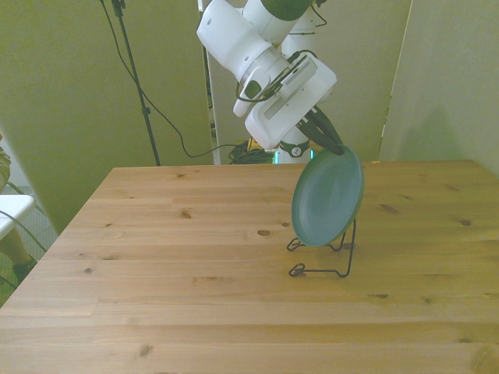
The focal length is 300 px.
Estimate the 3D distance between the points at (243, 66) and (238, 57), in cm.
1.8
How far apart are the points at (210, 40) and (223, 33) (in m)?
0.028
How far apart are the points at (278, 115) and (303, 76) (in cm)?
9.5
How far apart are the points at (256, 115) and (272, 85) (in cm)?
6.5
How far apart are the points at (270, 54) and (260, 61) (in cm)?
2.2
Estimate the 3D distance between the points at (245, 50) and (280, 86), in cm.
8.4
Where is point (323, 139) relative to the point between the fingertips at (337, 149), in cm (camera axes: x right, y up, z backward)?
-3.2, 1.5, 1.7
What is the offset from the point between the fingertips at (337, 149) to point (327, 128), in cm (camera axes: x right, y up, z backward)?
-2.2, 3.6, 1.2
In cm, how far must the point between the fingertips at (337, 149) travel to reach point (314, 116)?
7.6
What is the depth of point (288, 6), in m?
0.501
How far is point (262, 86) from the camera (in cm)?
51.0
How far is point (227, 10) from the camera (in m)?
0.506
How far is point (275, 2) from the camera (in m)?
0.500
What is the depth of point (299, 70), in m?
0.550
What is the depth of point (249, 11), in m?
0.541
